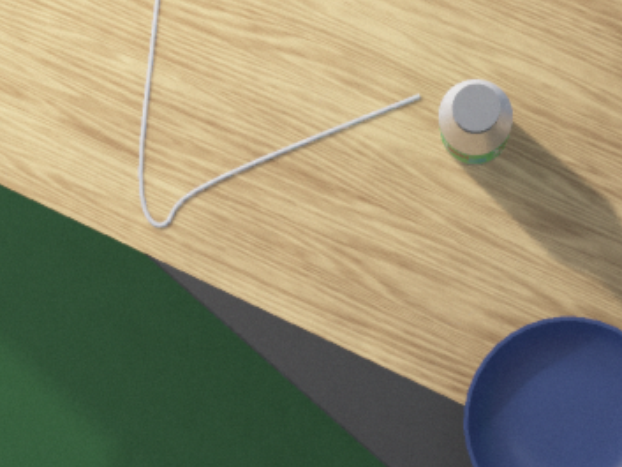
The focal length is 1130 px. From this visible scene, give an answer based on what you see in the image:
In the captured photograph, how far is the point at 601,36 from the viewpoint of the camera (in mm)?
805

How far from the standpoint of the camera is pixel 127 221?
0.845 m

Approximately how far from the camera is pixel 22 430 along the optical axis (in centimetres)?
155.2

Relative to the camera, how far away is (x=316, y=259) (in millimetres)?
825

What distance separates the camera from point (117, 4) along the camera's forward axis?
2.804 ft

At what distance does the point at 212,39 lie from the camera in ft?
2.768

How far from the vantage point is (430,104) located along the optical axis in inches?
32.27

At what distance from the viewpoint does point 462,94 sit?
0.701 m
